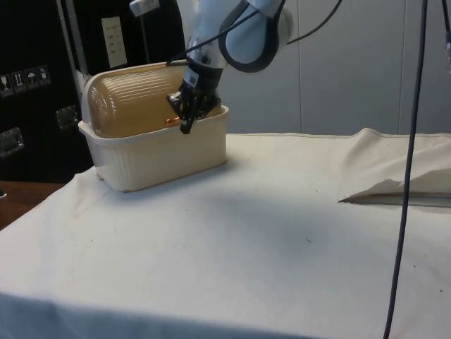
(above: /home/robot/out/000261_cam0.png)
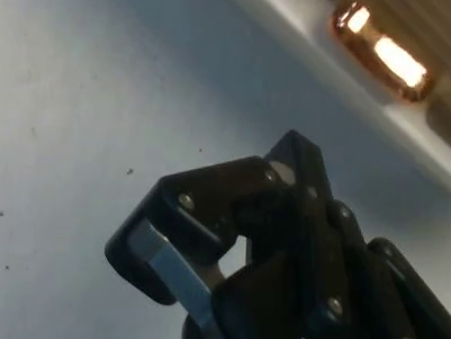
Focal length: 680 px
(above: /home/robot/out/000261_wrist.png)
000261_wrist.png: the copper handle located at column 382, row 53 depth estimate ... 9 inches
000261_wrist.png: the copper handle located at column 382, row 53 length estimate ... 2 inches
